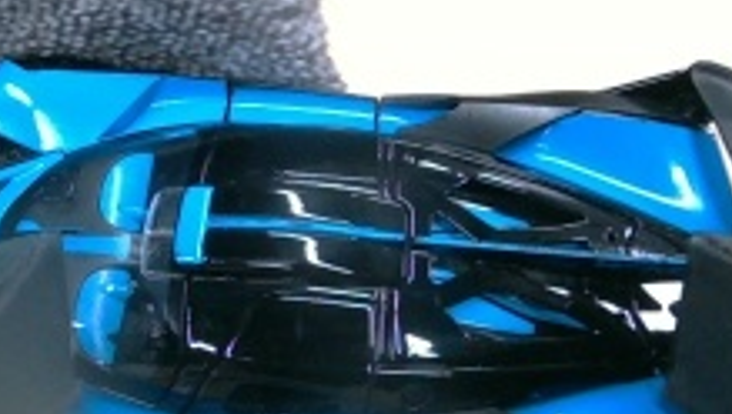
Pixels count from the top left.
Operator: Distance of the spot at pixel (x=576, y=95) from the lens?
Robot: ~0.117 metres
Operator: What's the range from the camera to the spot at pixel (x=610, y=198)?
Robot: ~0.108 metres
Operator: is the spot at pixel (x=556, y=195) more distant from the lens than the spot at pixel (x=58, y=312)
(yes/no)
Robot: yes
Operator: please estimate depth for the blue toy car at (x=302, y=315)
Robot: ~0.094 metres
